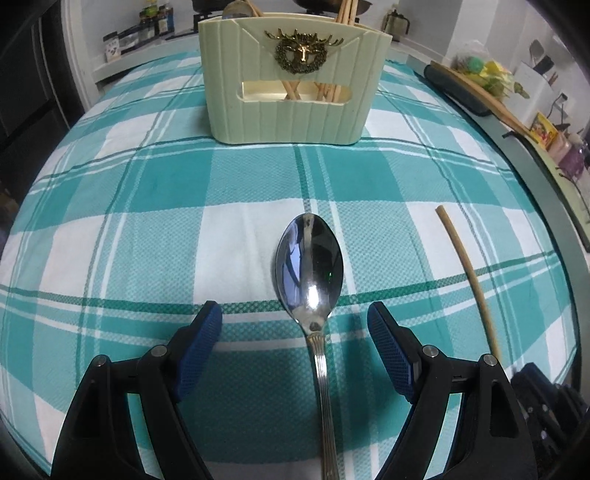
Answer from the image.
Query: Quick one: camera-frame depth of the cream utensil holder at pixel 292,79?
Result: It's roughly 147 mm from the lens.
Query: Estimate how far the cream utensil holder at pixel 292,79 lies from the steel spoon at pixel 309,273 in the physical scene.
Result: About 149 mm apart.
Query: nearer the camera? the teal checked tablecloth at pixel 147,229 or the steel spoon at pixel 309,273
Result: The steel spoon is closer.
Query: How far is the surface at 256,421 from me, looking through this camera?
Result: About 95 mm.
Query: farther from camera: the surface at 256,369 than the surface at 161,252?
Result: no
